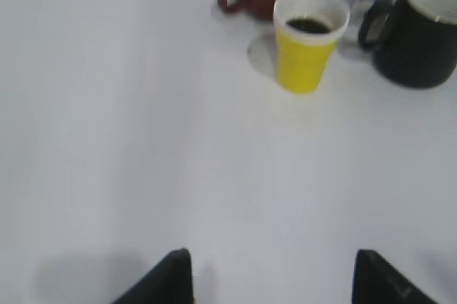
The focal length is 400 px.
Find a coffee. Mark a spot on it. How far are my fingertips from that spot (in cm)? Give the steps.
Where the fingertips would meet: at (272, 289), depth ≈ 12.0 cm
Coffee: at (309, 24), depth ≈ 40.6 cm
Ahead = object depth - fingertip depth = 40.6 - 12.0 = 28.6 cm
Right of the fingertips ≈ 4.4 cm
Down from the fingertips ≈ -18.2 cm
Straight-line distance = √(ahead² + right² + down²) = √(28.6² + 4.4² + (-18.2)²) = 34.2 cm
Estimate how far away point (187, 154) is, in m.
0.376
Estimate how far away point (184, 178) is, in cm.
36.2
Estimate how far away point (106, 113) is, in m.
0.394
